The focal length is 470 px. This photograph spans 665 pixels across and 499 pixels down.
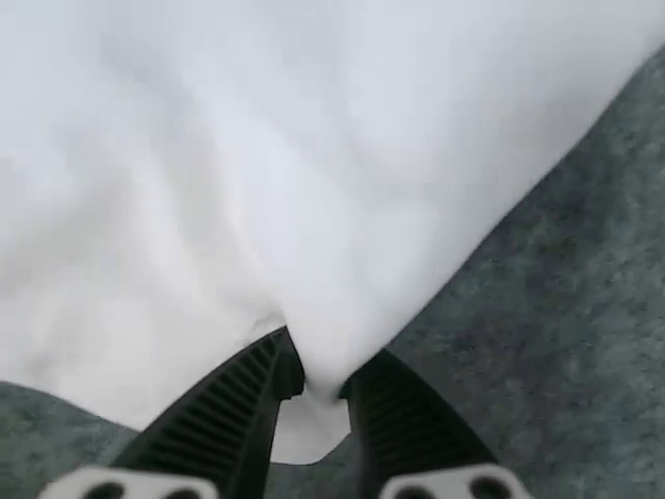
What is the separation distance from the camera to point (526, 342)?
164 millimetres

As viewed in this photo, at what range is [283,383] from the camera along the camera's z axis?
4.48 inches

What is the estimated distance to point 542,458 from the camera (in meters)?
0.188

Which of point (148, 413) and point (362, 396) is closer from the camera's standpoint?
point (362, 396)

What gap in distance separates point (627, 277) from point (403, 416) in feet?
0.355

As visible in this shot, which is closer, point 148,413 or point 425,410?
point 425,410

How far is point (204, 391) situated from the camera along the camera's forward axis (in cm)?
9.7

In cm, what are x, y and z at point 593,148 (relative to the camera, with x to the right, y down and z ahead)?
(7.4, -3.0, 13.8)

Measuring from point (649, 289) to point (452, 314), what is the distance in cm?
7.0

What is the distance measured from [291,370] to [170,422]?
3.6cm

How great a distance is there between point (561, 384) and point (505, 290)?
1.96 inches

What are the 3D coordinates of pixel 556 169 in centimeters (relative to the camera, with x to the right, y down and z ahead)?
(6.2, -2.3, 13.6)

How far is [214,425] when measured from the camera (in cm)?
8.9

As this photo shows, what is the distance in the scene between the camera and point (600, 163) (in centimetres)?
14.0

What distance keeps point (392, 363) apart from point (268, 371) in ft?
0.094

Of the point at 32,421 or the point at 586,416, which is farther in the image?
the point at 586,416

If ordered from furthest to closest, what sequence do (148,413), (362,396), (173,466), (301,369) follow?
(148,413), (301,369), (362,396), (173,466)

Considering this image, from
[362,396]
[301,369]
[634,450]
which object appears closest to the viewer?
[362,396]

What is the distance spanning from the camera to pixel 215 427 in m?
0.089

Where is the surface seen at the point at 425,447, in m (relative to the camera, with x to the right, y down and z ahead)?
(0.015, 0.036, 0.085)

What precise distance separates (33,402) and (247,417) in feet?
0.320

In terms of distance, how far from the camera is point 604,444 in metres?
0.189

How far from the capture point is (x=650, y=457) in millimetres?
195
